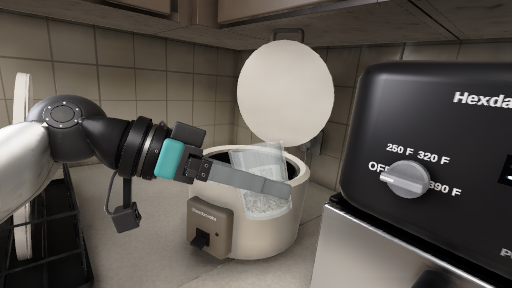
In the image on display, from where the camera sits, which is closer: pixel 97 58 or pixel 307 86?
pixel 307 86

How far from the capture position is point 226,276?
40.9cm

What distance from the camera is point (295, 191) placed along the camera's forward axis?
43.2cm

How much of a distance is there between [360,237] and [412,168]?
0.099 m

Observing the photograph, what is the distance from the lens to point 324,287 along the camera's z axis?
309mm

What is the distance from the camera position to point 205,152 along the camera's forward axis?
555 millimetres

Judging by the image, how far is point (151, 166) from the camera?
24.7 cm

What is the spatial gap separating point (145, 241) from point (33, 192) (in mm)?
298

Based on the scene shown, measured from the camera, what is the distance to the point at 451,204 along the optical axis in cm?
20.1

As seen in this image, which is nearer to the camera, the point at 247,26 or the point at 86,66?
the point at 247,26

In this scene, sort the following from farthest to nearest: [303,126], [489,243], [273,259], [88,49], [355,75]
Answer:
[88,49], [355,75], [303,126], [273,259], [489,243]

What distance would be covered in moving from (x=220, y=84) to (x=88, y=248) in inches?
30.47

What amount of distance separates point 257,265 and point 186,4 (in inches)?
23.64

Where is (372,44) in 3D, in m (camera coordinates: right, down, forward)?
(0.307, -0.263, 0.639)

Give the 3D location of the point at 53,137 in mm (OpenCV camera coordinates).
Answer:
(-181, -6, 217)

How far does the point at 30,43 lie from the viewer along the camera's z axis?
0.649 meters

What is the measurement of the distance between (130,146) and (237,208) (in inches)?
8.70

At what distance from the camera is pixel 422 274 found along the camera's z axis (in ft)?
0.702

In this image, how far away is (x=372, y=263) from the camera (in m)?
0.257

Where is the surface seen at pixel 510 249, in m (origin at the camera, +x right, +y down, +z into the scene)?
(0.186, 0.077, 0.177)

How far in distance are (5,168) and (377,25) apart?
0.554 metres

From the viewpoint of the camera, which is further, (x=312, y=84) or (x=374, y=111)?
(x=312, y=84)

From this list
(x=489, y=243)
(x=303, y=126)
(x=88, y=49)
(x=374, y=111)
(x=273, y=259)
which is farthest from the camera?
(x=88, y=49)
